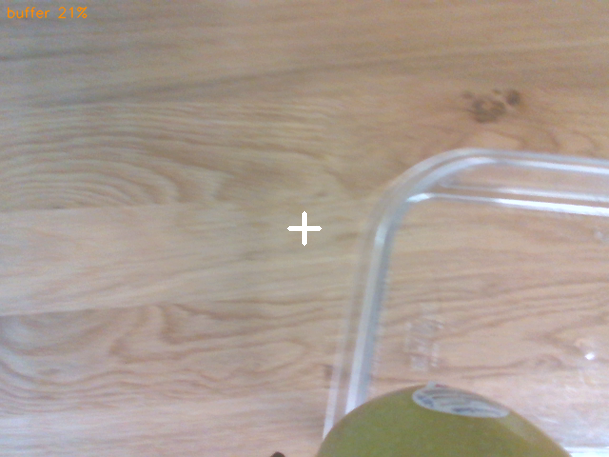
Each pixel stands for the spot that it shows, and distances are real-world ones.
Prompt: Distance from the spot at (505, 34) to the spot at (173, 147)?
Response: 18.6 cm

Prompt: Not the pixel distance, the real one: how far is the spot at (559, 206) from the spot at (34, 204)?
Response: 27.7 cm

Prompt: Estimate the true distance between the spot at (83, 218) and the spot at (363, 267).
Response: 15.0 cm

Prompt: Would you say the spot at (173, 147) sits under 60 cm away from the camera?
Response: Yes

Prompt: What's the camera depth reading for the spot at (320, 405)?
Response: 31.4 cm

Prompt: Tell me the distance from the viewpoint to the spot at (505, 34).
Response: 31.0 cm

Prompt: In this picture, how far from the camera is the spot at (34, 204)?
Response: 30.0 cm

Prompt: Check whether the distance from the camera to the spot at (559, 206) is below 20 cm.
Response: No

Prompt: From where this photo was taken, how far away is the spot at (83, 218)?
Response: 30.2 cm

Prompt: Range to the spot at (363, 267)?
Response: 31.1 cm

